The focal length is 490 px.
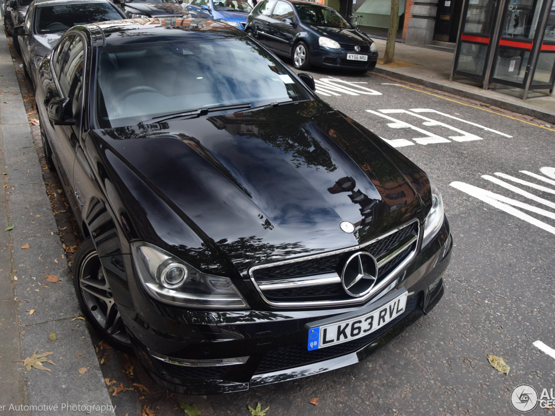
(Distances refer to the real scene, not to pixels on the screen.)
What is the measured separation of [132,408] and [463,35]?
10929 millimetres

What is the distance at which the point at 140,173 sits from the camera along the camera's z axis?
2.59 m

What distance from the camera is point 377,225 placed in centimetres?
245

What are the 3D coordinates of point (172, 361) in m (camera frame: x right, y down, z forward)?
(-0.47, 0.69, 2.21)

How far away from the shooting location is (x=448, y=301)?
3.41m

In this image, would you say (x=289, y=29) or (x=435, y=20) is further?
(x=435, y=20)

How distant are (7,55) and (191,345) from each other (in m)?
12.9

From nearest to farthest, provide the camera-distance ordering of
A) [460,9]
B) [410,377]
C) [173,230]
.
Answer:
[173,230], [410,377], [460,9]

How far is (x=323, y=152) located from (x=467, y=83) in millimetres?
9369

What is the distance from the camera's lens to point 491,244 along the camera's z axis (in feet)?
13.7

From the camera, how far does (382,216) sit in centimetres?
251

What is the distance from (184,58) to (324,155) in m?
1.40

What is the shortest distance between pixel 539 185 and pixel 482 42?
6170mm

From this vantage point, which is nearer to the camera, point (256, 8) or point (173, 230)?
point (173, 230)

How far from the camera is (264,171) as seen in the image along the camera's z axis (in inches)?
106

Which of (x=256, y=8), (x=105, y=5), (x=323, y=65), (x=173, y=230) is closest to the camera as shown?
(x=173, y=230)

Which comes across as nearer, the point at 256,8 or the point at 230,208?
the point at 230,208

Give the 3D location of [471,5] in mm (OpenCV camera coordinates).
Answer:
(4127, -4327, 10612)

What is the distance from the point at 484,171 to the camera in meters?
5.85

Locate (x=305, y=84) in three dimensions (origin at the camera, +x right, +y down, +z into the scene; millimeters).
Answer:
(229, -1016, 4078)

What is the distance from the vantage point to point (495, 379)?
2.74 meters

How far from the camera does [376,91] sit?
10165 mm

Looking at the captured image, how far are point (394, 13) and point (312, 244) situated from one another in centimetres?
1147
